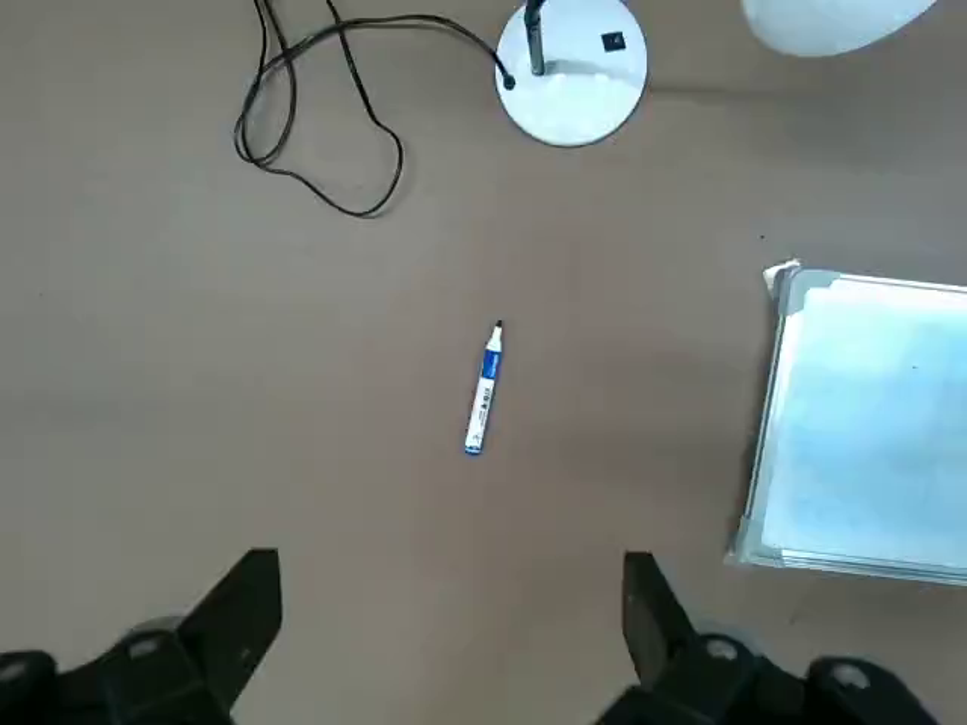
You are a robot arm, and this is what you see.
How far forward, along the gripper's axis, is the marker at column 484, row 391 from the tips of the jaws (m)? No need to be exact. Return JSON.
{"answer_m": 0.42}
Hey, is the hand aimed at the marker at column 484, row 391 to within about 0.047 meters? Return JSON.
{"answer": true}
